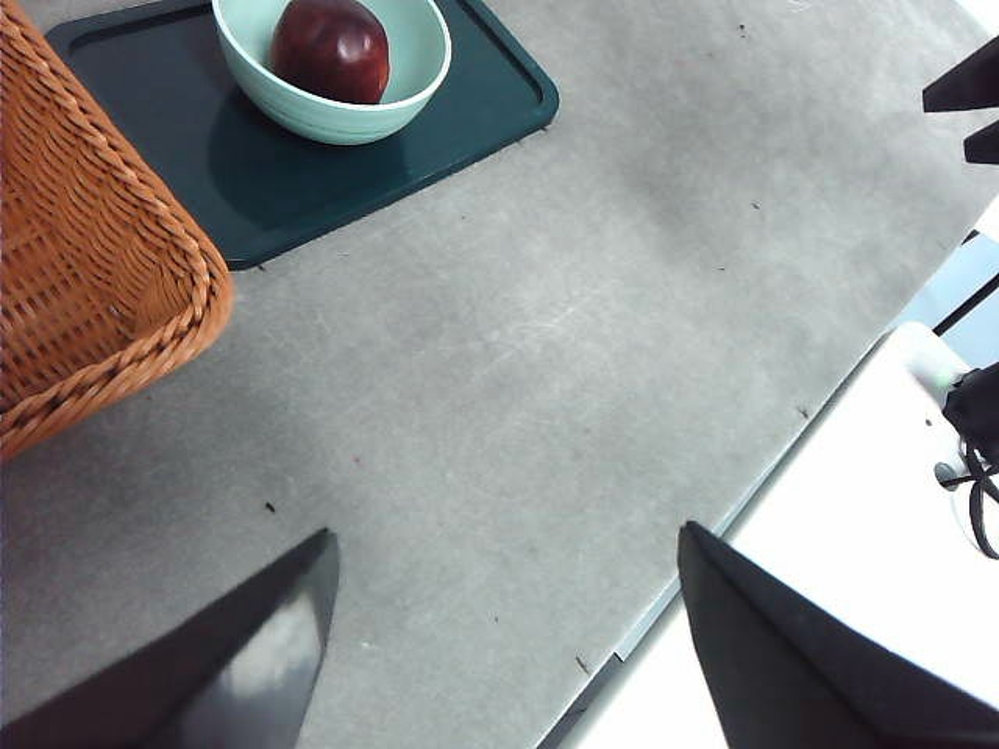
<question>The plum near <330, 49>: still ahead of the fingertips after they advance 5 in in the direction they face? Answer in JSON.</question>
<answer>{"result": true}</answer>
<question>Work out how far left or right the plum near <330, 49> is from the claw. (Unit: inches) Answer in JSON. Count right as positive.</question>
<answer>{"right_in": -3.6}</answer>
